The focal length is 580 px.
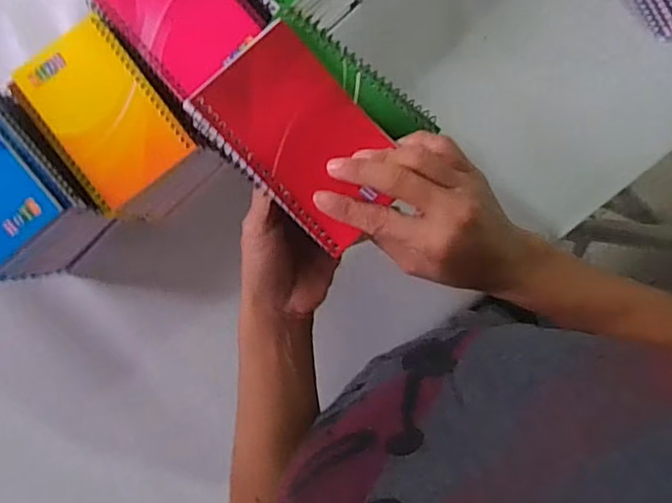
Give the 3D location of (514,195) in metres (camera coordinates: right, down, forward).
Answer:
(0.173, -0.054, 0.562)

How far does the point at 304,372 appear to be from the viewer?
415 millimetres

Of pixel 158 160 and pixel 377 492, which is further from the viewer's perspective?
pixel 158 160

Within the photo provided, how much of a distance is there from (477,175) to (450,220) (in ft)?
0.145

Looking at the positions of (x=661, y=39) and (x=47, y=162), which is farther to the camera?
(x=661, y=39)

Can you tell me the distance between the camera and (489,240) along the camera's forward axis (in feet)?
1.173

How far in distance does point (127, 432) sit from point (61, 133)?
0.916 feet

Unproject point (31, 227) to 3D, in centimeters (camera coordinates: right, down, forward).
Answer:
(-22.2, -1.8, 41.8)

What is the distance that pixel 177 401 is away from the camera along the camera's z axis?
0.541m

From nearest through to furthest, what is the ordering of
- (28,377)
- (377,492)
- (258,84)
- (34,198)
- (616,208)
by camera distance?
(377,492)
(258,84)
(34,198)
(28,377)
(616,208)

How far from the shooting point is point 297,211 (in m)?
0.363

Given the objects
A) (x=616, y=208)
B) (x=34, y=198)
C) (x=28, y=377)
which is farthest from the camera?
(x=616, y=208)

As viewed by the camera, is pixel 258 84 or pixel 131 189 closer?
pixel 258 84

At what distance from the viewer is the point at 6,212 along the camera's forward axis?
0.416 m

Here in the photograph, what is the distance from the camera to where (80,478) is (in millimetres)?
544

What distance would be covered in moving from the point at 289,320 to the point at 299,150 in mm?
118

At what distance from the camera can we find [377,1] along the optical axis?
564 mm

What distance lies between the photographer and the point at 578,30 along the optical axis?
0.555m

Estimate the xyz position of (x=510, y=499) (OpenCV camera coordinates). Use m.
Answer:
(0.081, 0.115, 0.267)

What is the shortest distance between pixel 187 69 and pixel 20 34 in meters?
0.225

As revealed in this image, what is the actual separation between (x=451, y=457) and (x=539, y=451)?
1.71 inches

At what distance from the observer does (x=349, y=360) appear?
1.799 feet

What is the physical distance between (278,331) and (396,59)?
1.024 ft
